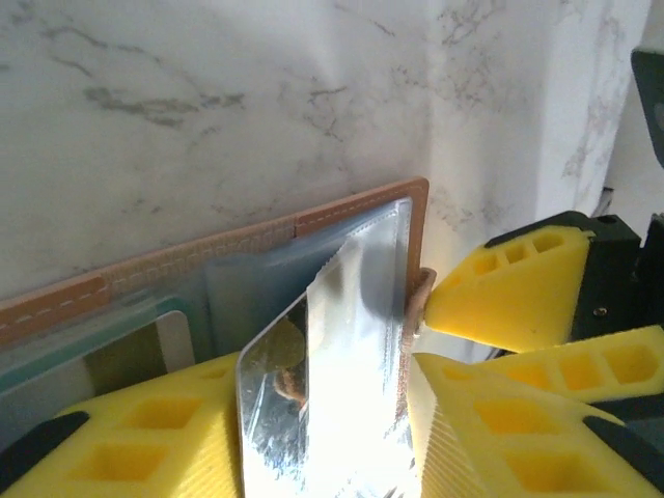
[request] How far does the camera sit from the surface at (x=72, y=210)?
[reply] 2.6 in
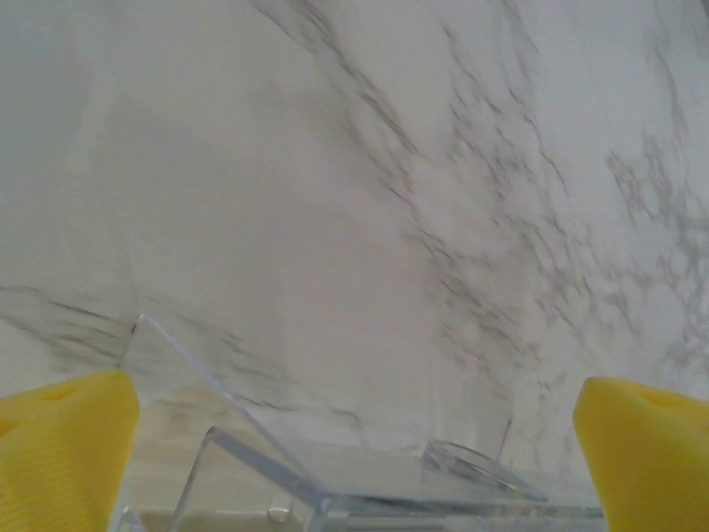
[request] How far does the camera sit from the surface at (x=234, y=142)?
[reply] 5.2 in
